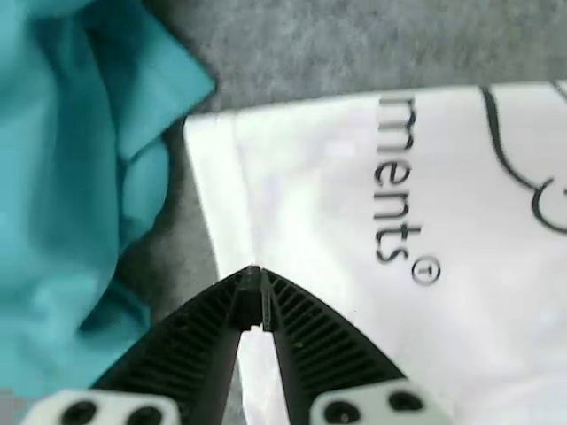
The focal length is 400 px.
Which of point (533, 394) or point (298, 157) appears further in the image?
point (533, 394)

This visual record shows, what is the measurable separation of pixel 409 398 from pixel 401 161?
3.92 inches

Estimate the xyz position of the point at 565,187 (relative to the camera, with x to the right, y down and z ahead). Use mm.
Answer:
(115, -9, 159)

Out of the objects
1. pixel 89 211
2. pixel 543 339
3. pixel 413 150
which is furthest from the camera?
pixel 543 339

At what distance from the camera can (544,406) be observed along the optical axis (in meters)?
0.19

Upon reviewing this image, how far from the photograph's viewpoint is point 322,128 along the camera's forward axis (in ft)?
0.50

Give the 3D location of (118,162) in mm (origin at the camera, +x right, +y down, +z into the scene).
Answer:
(-55, -17, 142)

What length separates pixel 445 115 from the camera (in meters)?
0.15

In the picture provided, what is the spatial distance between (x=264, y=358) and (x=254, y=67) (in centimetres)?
12.3

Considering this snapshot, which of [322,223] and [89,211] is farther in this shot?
[322,223]

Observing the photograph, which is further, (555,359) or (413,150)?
(555,359)

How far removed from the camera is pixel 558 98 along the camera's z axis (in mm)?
150

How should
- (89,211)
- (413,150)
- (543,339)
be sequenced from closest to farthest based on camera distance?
(89,211), (413,150), (543,339)

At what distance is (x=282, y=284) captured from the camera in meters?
0.11

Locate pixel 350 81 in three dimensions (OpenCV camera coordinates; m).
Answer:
(0.028, -0.047, 0.148)

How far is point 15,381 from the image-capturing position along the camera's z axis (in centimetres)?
15.3

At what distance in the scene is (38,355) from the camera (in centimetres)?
14.7

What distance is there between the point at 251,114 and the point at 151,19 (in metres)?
0.05

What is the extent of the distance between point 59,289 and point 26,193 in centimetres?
3.5

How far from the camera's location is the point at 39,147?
0.12 metres

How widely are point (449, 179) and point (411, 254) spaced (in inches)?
1.33

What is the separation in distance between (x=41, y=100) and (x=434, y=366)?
18.5 centimetres

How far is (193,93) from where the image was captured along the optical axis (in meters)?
0.14
